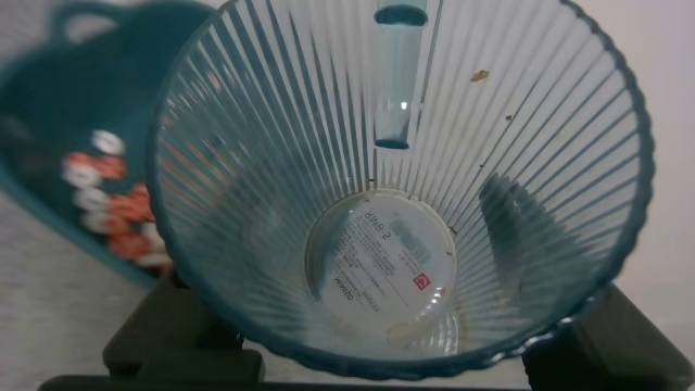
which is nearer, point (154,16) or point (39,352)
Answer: point (39,352)
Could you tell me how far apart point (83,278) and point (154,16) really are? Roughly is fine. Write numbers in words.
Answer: one hundred eighty-one millimetres
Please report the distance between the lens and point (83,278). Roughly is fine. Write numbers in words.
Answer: two hundred twenty millimetres
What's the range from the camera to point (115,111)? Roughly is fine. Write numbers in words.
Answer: two hundred fifty-five millimetres
